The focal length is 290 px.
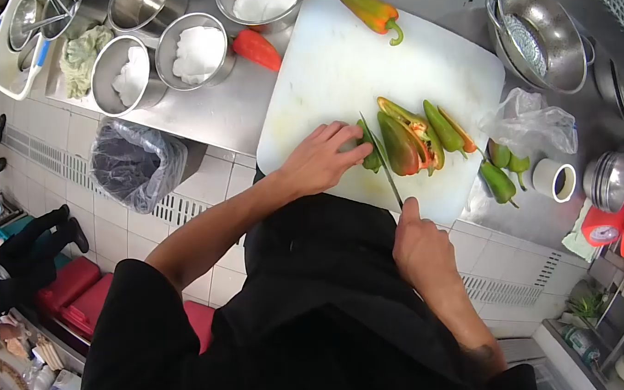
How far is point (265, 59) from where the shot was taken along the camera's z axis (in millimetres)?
422

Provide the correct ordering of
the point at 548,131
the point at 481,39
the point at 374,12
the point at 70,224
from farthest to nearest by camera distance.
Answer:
1. the point at 70,224
2. the point at 481,39
3. the point at 374,12
4. the point at 548,131

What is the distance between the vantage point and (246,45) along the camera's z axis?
1.327ft

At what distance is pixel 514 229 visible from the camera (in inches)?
21.23

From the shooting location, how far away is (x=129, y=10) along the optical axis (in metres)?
0.361

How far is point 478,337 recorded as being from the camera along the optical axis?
0.287 metres

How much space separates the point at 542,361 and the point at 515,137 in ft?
8.404

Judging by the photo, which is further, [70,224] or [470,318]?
[70,224]

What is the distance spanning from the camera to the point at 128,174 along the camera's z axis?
3.010 feet

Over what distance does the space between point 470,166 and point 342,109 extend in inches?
10.19

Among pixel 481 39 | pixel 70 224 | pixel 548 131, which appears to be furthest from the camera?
pixel 70 224

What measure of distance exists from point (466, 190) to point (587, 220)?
499 millimetres

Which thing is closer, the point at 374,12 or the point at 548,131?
the point at 548,131

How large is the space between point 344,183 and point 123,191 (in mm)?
838

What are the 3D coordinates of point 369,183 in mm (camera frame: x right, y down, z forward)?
(99, -20, 490)

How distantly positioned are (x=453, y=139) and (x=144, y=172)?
3.525 feet

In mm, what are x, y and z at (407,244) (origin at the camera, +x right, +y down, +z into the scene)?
(118, 62, 336)

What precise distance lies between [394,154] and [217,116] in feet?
1.013

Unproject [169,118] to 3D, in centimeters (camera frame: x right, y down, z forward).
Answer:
(-26.4, -13.8, 46.3)

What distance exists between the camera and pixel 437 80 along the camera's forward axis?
0.424 metres

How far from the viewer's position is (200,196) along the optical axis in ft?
4.732

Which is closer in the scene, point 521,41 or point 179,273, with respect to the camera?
point 179,273

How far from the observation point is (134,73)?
0.441 m
